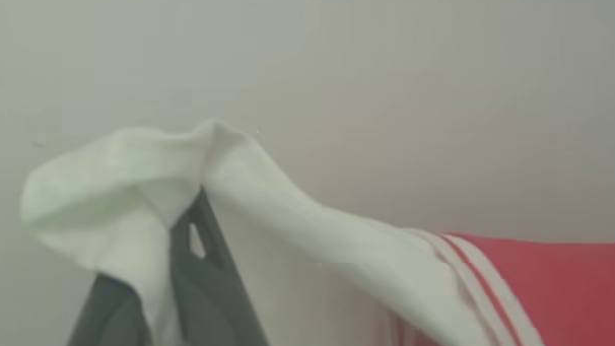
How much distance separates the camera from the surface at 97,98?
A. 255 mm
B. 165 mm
A
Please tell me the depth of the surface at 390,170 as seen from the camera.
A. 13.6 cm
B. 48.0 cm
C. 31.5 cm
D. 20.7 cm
C
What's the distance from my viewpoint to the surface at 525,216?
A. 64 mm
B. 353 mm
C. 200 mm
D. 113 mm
B
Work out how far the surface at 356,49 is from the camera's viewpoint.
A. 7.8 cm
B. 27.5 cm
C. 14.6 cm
B
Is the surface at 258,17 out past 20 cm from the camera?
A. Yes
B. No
A
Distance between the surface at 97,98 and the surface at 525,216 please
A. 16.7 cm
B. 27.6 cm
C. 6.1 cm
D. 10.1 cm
B
